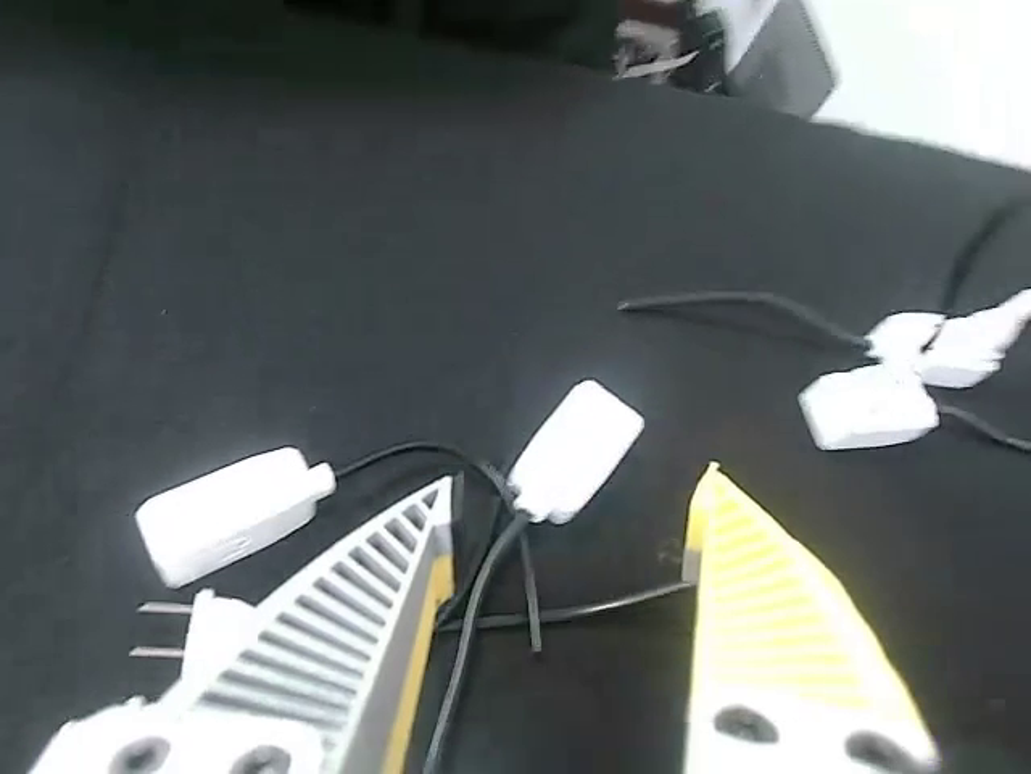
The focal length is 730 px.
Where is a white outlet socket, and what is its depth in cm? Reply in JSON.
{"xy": [575, 450], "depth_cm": 27.3}
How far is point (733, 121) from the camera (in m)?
0.436
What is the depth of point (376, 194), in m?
0.338
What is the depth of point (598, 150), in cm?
39.2
